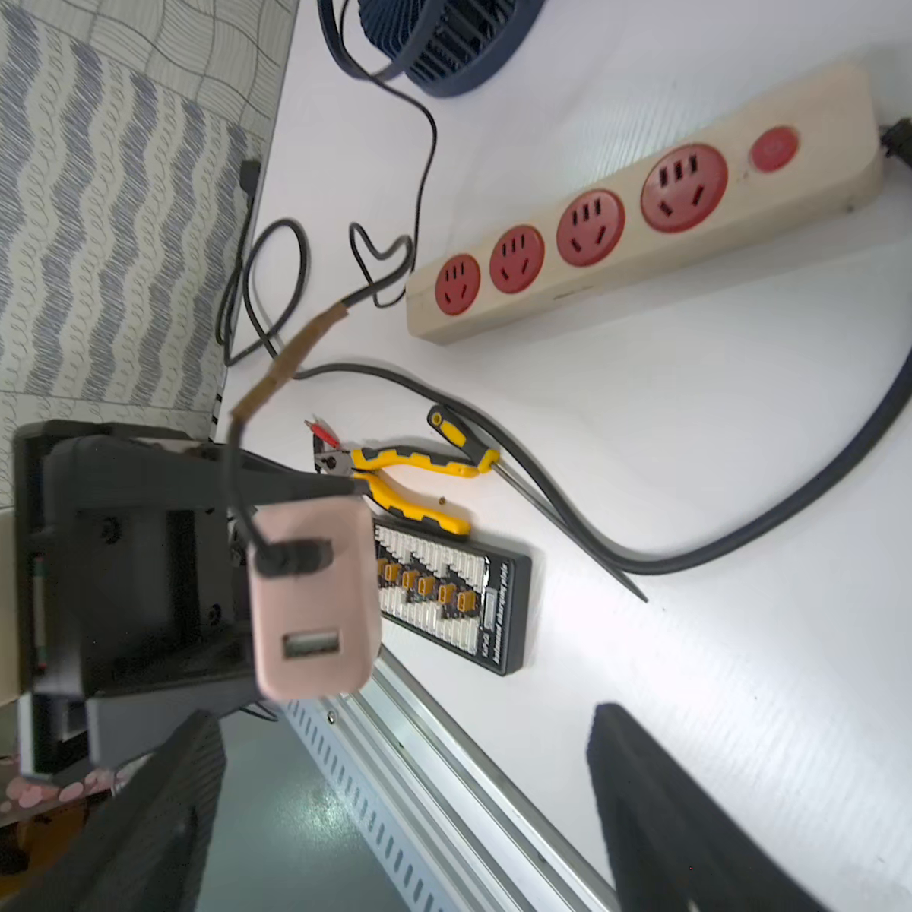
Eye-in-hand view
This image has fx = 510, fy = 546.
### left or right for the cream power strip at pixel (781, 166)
Looks like right.

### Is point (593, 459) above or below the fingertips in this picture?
Point (593, 459) appears above the fingertips in the picture.

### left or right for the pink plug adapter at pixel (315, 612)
Looks like left.

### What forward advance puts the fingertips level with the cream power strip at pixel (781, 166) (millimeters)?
Approximately 177 millimeters.

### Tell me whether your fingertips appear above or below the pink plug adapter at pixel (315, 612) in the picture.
In the picture, the fingertips are below the pink plug adapter at pixel (315, 612).

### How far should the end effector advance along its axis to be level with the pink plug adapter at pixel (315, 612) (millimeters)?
Still 23 millimeters.

